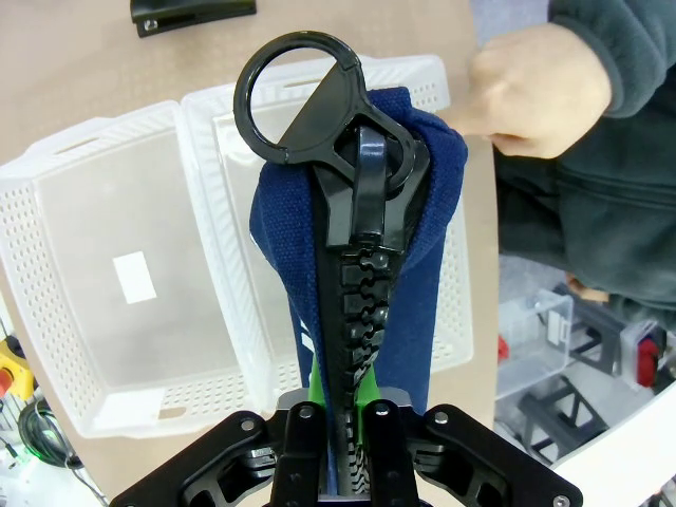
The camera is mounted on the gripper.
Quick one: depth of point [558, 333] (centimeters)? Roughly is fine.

148cm.

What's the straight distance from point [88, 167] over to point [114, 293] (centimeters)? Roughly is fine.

13cm.

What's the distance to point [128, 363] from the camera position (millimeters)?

371mm.

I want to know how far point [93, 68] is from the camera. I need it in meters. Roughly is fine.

0.28m.

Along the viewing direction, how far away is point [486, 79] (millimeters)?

201mm.

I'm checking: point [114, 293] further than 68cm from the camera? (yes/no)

No.

